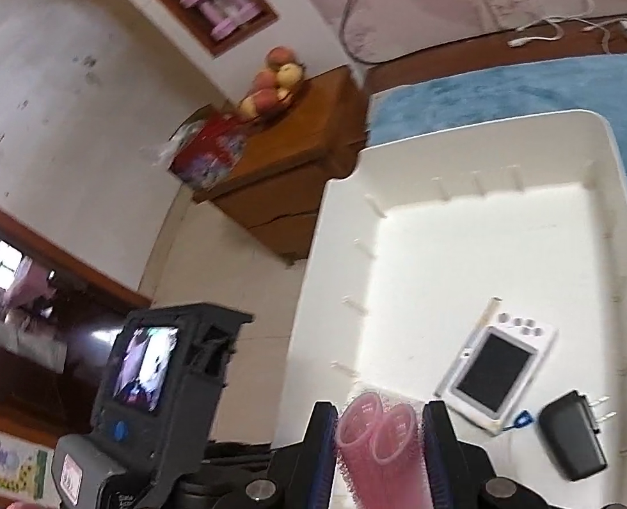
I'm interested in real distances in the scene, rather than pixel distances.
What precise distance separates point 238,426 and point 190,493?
1255mm

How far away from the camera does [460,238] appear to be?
0.353m

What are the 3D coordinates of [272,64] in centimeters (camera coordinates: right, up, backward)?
(-14.5, 59.4, -113.4)

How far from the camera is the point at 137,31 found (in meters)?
2.179

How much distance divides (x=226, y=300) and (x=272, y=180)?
0.745 m

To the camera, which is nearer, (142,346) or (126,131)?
(142,346)

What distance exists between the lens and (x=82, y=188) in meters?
1.921

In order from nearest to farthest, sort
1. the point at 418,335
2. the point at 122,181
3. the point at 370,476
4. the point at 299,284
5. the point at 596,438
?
the point at 370,476 < the point at 596,438 < the point at 418,335 < the point at 299,284 < the point at 122,181

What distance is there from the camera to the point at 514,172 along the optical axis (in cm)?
32.2

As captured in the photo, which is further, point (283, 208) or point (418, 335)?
point (283, 208)

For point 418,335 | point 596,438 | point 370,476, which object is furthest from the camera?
point 418,335

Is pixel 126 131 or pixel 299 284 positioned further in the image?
pixel 126 131

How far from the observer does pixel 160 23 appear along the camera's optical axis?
3.610ft

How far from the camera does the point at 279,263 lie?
1.598m

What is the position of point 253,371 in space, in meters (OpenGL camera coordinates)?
(-0.227, -0.416, -1.374)

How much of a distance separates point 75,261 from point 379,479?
7.141 ft

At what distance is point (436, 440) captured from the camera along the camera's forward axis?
0.088 meters

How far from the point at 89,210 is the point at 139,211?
1.096ft

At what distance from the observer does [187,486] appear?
0.147 metres

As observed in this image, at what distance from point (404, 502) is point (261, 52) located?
1.340 m

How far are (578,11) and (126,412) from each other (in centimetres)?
138.0

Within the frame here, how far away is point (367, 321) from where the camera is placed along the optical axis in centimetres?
36.5

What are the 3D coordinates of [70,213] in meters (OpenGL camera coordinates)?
(-1.330, 0.265, -1.849)
